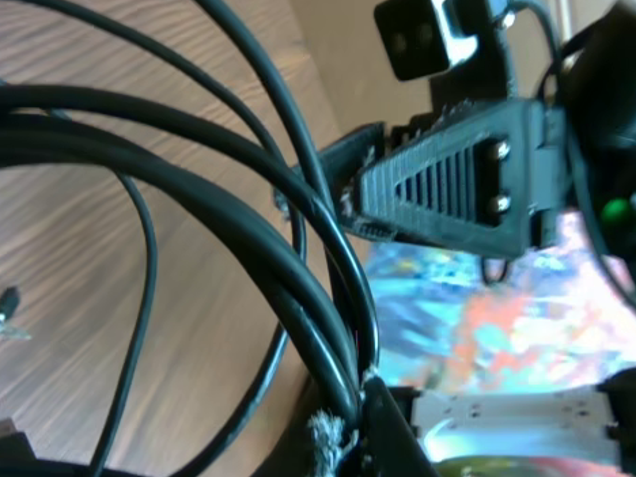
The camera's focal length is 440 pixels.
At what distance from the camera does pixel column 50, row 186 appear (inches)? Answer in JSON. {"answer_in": 13.7}
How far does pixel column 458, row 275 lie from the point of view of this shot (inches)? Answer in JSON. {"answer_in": 41.1}
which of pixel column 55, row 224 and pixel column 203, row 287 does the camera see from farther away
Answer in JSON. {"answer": "pixel column 203, row 287"}
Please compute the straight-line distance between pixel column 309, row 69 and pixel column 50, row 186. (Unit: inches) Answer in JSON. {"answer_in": 22.9}
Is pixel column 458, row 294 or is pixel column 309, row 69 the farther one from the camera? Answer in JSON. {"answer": "pixel column 458, row 294"}
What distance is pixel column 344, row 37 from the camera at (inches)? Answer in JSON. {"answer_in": 32.0}
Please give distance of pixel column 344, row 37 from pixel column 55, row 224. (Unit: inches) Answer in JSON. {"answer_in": 25.2}
